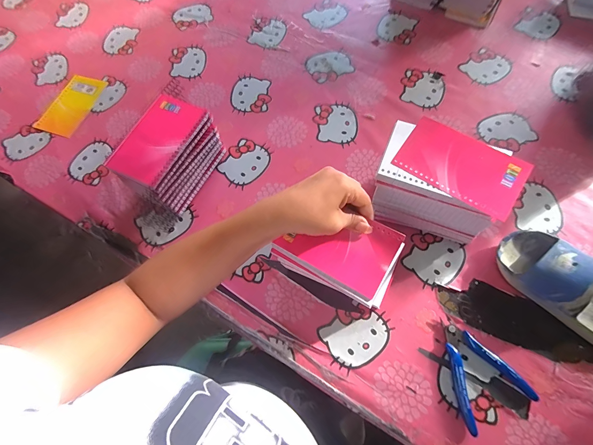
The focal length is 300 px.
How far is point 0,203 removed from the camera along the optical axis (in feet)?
4.203

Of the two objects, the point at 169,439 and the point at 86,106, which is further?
the point at 86,106

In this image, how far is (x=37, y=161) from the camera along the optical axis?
516mm

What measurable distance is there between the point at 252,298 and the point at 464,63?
544mm

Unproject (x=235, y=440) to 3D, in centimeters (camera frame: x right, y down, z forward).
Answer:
(-4.3, 15.5, 21.2)

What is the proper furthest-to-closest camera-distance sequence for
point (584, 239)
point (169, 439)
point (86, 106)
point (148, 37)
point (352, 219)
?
point (148, 37) → point (86, 106) → point (584, 239) → point (352, 219) → point (169, 439)

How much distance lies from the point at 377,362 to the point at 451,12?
643 millimetres

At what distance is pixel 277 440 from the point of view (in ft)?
0.780

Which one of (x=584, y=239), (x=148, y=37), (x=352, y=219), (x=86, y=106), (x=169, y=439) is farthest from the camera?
(x=148, y=37)

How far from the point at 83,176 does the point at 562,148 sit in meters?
0.763

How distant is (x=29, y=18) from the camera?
0.670 metres

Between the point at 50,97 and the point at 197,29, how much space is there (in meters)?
0.311

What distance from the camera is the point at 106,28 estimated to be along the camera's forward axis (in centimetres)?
62.8

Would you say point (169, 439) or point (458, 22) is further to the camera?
point (458, 22)

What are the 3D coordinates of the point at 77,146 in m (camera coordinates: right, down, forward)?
(-0.376, -0.130, 0.514)

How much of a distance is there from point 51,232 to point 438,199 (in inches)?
69.93

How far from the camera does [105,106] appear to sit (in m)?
0.556

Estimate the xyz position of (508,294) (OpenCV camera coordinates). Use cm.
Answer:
(27.3, 9.3, 38.6)

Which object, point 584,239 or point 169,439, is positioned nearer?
point 169,439

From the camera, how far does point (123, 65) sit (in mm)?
589

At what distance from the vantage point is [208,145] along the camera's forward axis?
43.7 cm

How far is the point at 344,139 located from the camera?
49.2 centimetres

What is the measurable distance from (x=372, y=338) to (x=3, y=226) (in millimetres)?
1707
